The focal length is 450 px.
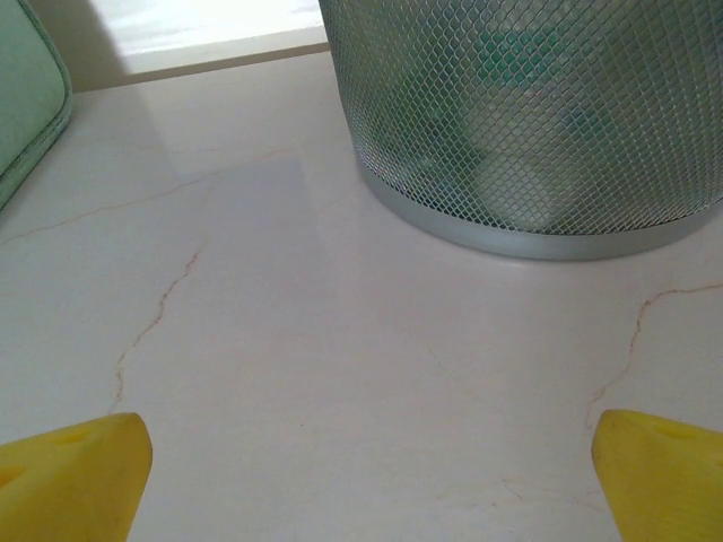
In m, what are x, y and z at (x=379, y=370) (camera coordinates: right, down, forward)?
(0.007, 0.039, 0.174)

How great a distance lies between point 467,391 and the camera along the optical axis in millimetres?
164

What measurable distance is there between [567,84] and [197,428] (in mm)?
176

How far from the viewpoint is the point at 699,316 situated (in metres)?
0.173

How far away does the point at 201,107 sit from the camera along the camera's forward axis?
1.102ft

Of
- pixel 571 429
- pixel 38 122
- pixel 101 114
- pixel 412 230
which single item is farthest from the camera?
pixel 101 114

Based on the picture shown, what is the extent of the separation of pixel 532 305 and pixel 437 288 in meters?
0.040

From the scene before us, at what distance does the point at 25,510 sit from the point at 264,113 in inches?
11.62

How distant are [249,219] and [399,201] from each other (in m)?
0.083

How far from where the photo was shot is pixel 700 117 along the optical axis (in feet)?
0.482

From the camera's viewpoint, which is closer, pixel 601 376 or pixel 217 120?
pixel 601 376

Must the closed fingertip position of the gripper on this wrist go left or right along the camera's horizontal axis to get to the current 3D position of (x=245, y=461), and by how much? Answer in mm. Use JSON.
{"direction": "left", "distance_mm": 43}

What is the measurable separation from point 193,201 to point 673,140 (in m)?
0.232

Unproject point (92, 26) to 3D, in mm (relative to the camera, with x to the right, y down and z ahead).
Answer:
(-230, -208, 374)

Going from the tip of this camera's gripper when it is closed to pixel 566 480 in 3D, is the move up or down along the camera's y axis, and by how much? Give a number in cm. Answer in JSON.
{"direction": "down", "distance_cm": 3.2}

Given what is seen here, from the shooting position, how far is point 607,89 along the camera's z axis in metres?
0.138

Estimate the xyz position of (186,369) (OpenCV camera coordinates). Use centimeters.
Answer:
(-7.3, 4.1, 18.4)

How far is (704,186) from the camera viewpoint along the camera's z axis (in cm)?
17.8

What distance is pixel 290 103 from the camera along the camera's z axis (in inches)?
12.75

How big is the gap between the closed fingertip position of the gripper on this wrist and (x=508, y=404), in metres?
0.084

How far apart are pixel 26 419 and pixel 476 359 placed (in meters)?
0.181

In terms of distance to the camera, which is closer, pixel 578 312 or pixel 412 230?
pixel 578 312

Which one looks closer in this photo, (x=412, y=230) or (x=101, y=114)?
(x=412, y=230)

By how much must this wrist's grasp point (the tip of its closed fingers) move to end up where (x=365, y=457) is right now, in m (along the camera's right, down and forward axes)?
(0.000, 0.030, 0.059)

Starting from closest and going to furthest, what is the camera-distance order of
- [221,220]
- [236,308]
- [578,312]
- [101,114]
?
[578,312] → [236,308] → [221,220] → [101,114]

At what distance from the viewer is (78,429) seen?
0.084 meters

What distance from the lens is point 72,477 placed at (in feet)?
0.237
